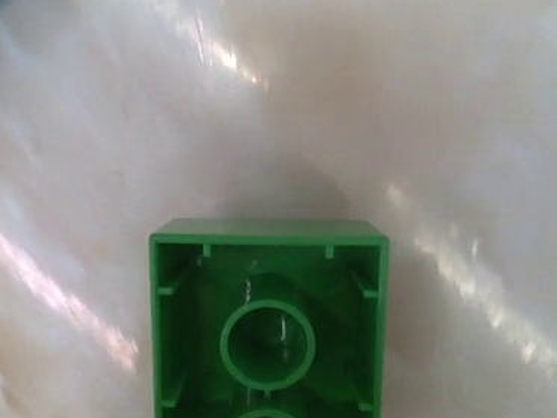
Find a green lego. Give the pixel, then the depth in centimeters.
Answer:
[265, 365], 8.6 centimeters

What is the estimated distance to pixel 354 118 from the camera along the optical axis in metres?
0.10

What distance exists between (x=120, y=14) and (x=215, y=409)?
6.8 centimetres

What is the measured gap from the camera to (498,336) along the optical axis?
4.18 inches

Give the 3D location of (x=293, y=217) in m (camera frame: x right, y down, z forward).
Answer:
(0.003, 0.002, 0.105)

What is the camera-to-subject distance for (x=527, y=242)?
4.08 inches

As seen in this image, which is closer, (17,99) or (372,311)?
(372,311)

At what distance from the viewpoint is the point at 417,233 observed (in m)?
0.10

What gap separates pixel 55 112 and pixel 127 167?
0.62 inches

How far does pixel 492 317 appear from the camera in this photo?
4.16 inches

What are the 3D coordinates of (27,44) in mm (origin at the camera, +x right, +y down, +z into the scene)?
(-44, -29, 103)

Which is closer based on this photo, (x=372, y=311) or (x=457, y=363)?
(x=372, y=311)

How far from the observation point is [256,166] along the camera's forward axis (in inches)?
4.09

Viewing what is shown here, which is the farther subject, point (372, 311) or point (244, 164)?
point (244, 164)

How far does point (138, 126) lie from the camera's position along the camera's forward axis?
0.10 metres

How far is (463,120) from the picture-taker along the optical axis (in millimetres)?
102

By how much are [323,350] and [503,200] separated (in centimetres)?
4.1
